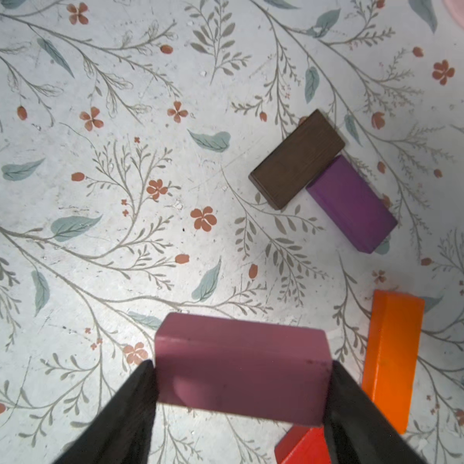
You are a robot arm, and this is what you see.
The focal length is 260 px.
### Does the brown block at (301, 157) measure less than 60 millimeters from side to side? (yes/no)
yes

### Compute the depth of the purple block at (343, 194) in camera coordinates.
about 171 millimeters

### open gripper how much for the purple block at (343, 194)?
about 32 millimeters

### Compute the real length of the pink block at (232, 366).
about 60 millimeters

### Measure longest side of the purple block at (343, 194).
about 60 millimeters

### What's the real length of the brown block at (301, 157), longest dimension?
about 61 millimeters

